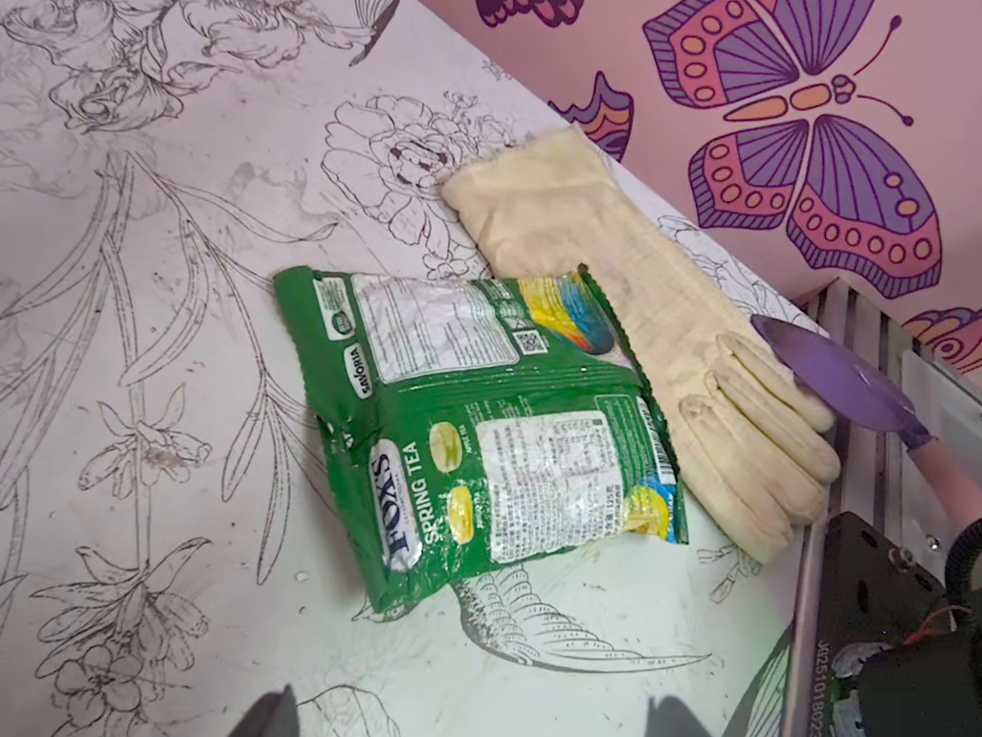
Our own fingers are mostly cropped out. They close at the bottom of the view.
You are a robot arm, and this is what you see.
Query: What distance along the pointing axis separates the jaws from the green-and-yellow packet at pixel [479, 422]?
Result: 140 mm.
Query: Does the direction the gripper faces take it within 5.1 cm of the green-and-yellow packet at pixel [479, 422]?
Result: Yes.
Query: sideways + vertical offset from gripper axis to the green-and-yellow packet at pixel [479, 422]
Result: Right by 2 mm and down by 35 mm.
